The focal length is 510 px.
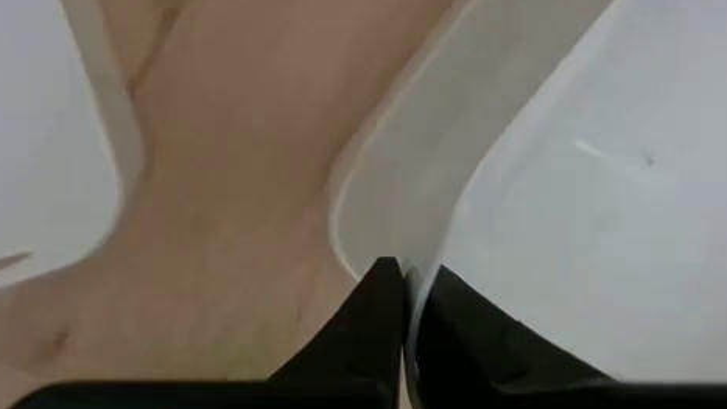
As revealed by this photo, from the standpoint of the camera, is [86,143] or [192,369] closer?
[86,143]

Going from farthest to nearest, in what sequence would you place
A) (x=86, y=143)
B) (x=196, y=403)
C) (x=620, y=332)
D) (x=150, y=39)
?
(x=620, y=332), (x=150, y=39), (x=86, y=143), (x=196, y=403)

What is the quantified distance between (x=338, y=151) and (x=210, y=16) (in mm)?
82

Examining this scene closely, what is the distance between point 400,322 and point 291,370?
21mm

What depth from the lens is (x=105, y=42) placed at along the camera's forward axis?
209mm

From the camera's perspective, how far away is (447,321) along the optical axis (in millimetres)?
77

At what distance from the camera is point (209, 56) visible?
0.718ft

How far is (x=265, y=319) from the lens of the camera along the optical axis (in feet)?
0.79

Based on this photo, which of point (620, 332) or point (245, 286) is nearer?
point (245, 286)

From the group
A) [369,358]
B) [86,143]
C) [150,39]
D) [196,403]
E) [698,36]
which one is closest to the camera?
[196,403]

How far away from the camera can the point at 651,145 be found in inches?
9.56

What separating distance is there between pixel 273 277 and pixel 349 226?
0.143ft

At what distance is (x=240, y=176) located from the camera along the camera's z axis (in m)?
0.23

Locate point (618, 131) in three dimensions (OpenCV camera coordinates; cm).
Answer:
(12.0, -3.5, 23.9)

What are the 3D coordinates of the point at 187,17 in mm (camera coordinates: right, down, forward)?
(-76, -81, 214)

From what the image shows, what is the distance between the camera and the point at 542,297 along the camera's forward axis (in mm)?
249

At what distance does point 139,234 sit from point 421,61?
15.2cm

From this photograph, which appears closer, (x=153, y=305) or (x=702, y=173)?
(x=153, y=305)

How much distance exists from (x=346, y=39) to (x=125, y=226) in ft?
0.43

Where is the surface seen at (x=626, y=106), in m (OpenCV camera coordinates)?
(0.123, -0.046, 0.238)

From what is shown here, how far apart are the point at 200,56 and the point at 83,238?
0.10 m

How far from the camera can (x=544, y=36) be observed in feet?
0.78

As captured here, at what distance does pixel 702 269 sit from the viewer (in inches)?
10.37
